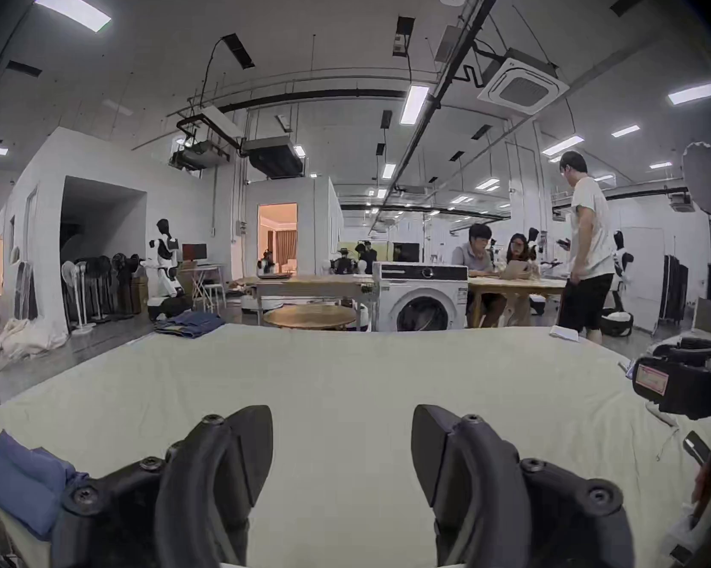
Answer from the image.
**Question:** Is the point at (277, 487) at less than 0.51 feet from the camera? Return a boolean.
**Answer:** False

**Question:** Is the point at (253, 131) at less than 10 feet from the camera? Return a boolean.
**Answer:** False

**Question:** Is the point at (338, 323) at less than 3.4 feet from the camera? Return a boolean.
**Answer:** False

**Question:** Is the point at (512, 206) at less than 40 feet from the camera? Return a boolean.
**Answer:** True

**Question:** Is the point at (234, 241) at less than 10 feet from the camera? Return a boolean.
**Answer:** False

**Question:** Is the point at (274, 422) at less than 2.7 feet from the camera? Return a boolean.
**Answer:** True

